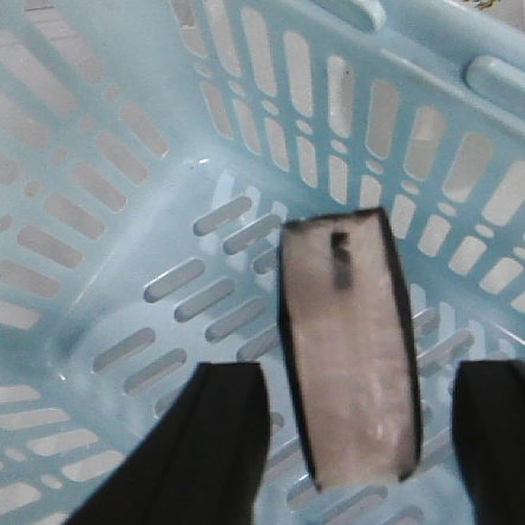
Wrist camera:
To fit around the tissue located at (347, 358), the fingers should spread 0.03 metres.
The span of the tissue located at (347, 358) along its longest direction is 0.06 metres.
The actual distance between the tissue located at (347, 358) and the basket located at (128, 215) is close to 0.25 metres.
The depth of the tissue located at (347, 358) is 0.12 metres.
